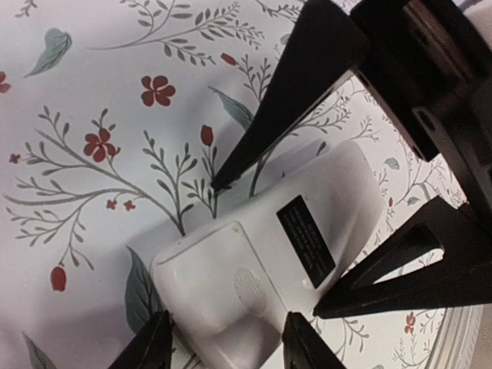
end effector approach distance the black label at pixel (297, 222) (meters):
0.04
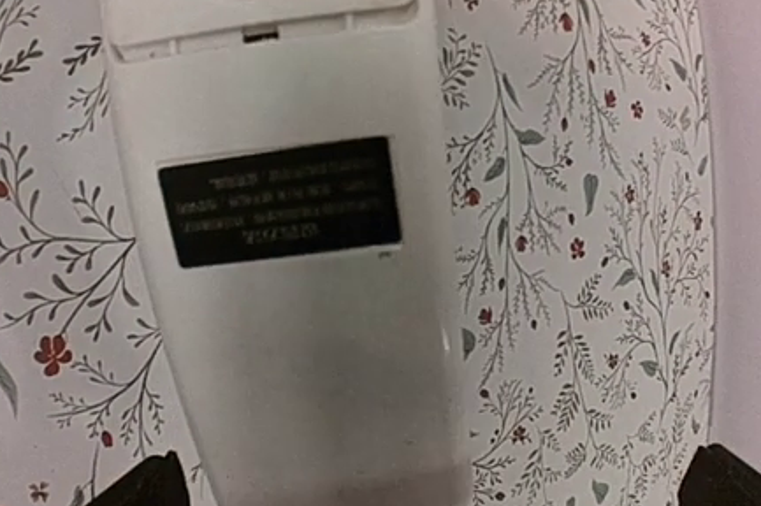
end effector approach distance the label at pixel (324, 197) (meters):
0.02
